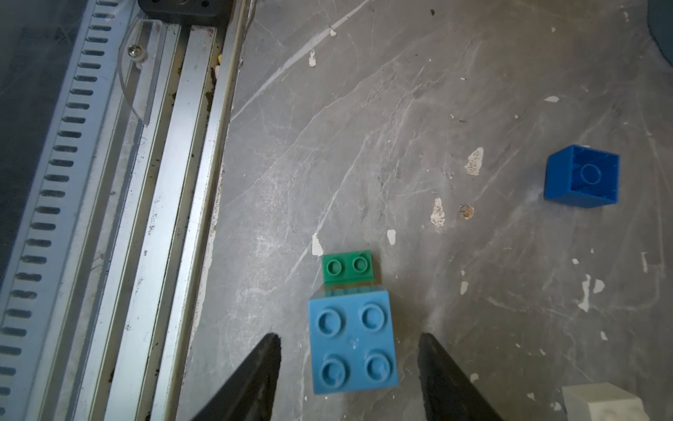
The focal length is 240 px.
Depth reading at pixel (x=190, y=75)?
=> Roughly 191 mm
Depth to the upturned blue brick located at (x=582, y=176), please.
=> Roughly 159 mm
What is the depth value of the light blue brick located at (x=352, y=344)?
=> Roughly 88 mm
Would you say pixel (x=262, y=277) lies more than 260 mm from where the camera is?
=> No
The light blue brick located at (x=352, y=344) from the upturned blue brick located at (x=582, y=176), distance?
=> Roughly 185 mm
